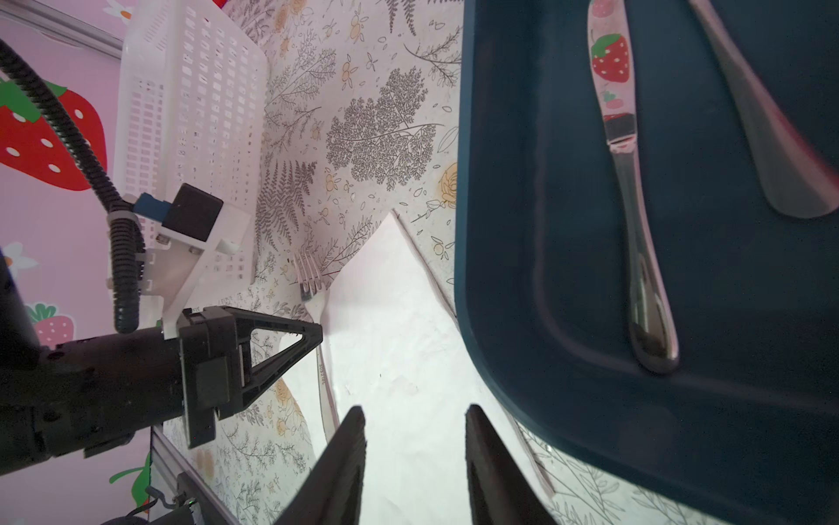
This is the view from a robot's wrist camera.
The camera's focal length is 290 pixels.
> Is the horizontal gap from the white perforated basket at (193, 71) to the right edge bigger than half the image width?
yes
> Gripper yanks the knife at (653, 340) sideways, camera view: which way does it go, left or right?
left
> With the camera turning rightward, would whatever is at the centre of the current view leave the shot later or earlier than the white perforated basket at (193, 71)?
later
